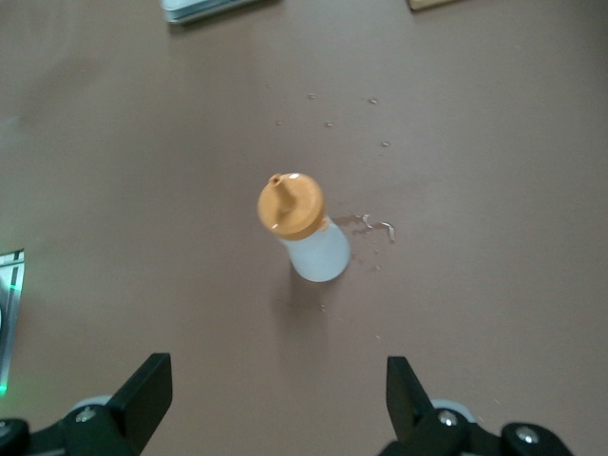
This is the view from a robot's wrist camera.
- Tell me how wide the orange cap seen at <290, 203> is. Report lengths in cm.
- Around 5.1 centimetres across.
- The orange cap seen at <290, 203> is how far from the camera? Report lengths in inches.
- It's 10.7 inches away.
